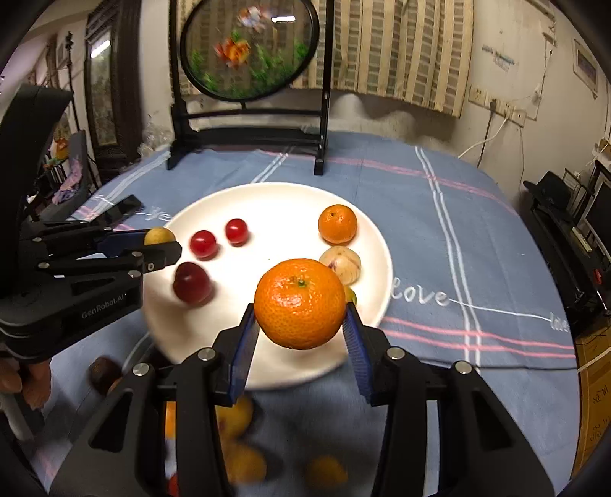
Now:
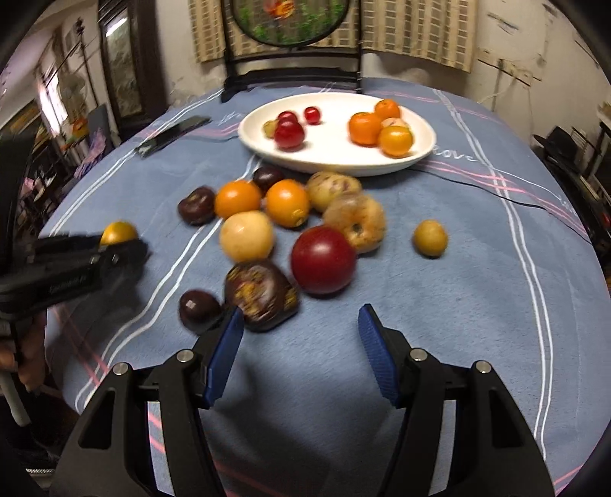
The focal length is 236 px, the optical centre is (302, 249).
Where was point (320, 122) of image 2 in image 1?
[246, 241]
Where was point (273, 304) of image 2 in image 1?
out of view
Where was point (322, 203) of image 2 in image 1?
hidden
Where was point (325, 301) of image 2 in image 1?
out of view
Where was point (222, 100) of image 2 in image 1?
[167, 166]
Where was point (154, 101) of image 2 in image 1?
[128, 135]
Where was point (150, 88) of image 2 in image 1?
[125, 121]
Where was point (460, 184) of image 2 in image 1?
hidden
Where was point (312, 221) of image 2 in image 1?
hidden
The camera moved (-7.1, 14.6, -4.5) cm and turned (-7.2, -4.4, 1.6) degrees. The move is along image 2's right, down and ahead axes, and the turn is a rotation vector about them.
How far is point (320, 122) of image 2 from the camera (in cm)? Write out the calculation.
In image 1: (246, 241)
Lens distortion: too large to triangulate
Depth ≈ 31.8 cm
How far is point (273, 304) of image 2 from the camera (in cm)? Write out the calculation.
In image 1: out of view, so can't triangulate
Depth ≈ 13.0 cm
